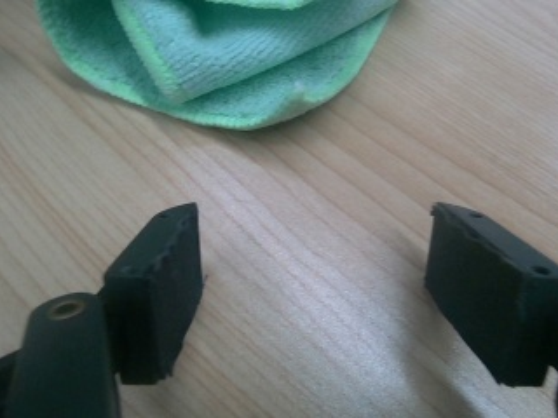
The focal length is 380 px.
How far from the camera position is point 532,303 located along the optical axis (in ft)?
0.202

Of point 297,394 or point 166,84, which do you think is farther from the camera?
point 166,84

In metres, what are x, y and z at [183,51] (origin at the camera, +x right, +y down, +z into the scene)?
(-0.030, -0.050, 0.119)

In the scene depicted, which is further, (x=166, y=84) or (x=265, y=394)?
(x=166, y=84)

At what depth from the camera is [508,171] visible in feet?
0.404

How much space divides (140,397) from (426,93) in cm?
13.5

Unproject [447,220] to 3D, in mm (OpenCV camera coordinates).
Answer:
(37, 2, 82)

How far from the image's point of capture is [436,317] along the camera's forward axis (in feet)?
0.329

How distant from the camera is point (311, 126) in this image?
0.439 ft

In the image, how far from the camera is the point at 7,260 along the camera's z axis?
111 mm

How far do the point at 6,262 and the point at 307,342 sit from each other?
3.54 inches

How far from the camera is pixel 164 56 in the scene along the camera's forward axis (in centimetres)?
11.9

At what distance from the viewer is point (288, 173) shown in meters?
0.124

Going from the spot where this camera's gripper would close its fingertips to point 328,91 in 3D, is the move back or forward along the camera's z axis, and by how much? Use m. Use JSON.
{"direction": "forward", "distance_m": 0.020}

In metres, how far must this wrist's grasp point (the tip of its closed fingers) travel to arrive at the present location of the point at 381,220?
0.022

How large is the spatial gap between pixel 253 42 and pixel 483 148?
86mm

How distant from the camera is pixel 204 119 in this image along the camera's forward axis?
0.132m

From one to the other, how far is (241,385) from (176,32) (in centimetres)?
10.6

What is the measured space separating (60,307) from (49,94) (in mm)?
114

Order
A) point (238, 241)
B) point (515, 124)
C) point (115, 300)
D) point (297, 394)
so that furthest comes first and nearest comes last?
1. point (515, 124)
2. point (238, 241)
3. point (297, 394)
4. point (115, 300)

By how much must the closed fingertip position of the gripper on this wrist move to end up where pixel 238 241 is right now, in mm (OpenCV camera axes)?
(-22, 3, 0)

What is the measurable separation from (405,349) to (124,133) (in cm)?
11.3

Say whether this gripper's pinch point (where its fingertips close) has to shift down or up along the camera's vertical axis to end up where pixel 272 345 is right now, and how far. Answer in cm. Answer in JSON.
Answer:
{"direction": "down", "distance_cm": 2.9}

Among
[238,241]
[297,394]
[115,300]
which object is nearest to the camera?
[115,300]

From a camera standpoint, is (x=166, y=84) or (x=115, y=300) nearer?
(x=115, y=300)

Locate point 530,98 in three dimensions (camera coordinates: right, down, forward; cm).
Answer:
(9.4, -4.1, 13.9)

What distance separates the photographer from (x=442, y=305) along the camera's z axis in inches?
3.77
